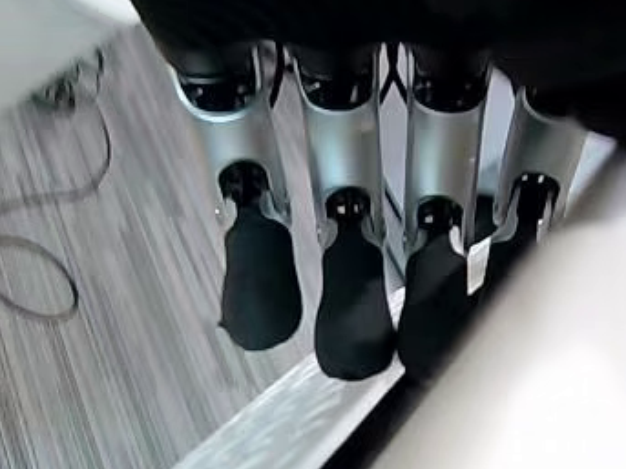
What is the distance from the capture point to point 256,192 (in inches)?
4.70

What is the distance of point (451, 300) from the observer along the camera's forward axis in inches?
4.10

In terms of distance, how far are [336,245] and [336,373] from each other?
26 millimetres

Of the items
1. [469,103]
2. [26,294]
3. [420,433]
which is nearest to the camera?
[420,433]

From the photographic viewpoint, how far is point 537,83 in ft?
0.233

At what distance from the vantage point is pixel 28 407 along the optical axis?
904mm

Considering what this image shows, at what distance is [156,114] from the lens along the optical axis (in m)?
1.735

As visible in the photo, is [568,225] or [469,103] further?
[469,103]

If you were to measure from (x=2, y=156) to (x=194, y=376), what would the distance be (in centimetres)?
53.5

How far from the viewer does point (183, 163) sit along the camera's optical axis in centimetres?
167.9

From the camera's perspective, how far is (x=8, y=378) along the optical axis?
0.911 meters

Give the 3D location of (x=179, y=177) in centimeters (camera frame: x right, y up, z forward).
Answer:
(-34.1, 14.1, 161.6)

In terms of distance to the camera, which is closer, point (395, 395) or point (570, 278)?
point (570, 278)

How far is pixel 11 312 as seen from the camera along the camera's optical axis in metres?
0.977

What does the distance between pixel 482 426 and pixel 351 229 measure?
0.067 meters

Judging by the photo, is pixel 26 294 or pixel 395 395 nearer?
pixel 395 395

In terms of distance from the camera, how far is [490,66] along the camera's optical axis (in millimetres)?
86

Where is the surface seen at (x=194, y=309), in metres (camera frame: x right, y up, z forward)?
(-0.260, -0.171, 1.326)

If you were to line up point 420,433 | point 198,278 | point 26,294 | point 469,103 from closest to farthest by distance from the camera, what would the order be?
point 420,433 → point 469,103 → point 26,294 → point 198,278

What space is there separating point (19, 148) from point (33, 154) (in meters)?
0.029

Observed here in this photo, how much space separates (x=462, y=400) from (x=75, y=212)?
4.176ft

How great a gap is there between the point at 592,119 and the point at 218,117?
6.8 cm

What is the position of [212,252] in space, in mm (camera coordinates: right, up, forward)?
(-249, -52, 1517)
